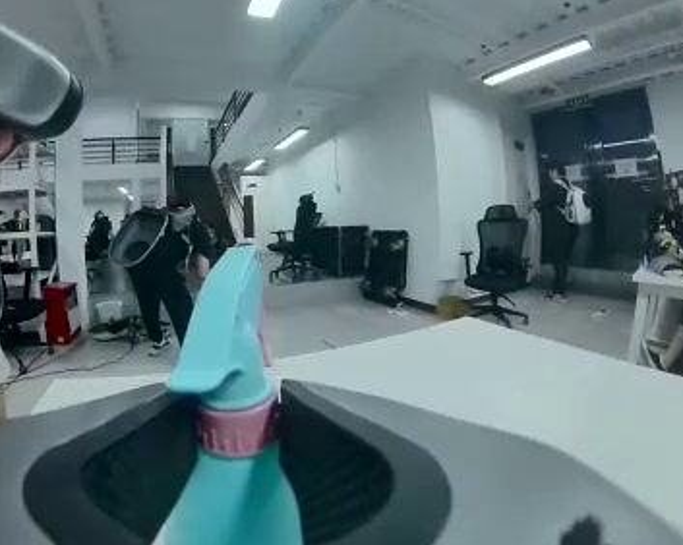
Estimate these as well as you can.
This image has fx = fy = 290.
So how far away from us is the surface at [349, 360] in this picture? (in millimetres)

484

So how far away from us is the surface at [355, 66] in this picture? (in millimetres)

3050

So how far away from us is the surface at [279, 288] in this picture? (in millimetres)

3455

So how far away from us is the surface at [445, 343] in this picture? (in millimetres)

561

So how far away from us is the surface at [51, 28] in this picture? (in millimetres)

1176

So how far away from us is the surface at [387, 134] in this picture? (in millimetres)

3562

